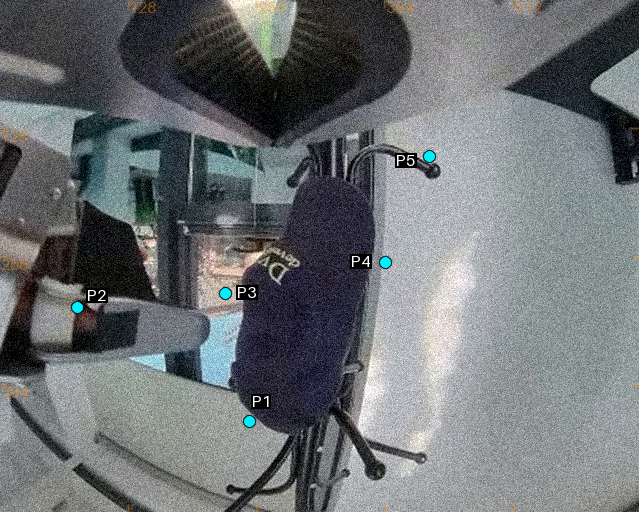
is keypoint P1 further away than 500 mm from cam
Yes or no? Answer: yes
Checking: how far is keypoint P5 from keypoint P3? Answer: I get 815 mm.
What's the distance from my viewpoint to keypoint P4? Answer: Keypoint P4 sits about 526 mm away.
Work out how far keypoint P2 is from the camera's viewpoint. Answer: Close to 78 mm.
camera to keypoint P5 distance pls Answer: About 496 mm.
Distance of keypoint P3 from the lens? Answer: It's about 878 mm away.
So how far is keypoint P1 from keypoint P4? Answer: I'd say 786 mm.
